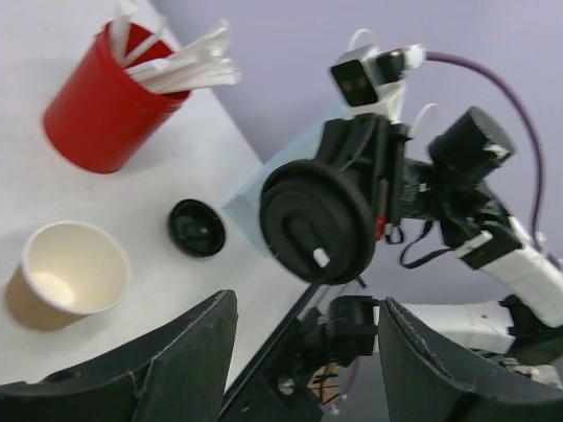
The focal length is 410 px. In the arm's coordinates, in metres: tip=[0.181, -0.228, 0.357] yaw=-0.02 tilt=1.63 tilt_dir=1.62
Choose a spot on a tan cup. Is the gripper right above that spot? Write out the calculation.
Tan cup: at (72, 276)
Spot straight below the gripper: below the image
Offset right in the image ≈ -0.020 m
Offset up in the image ≈ 0.178 m
Image right, in the arm's axes = (cos(yaw), sin(yaw)) = (cos(-0.02), sin(-0.02)) = (1.000, -0.020)
Image up, in the arm's axes = (-sin(yaw), cos(yaw)) = (0.020, 1.000)
Move = offset right × image right + offset up × image up = -0.020 × (1.000, -0.020) + 0.178 × (0.020, 1.000) = (-0.016, 0.178) m
Target = tip + move = (0.181, -0.228) + (-0.016, 0.178) = (0.165, -0.050) m
Distance to move = √((-0.016)² + 0.178²) = 0.179 m
Lined up (within 0.02 m)? 0.179 ≥ 0.02, so no
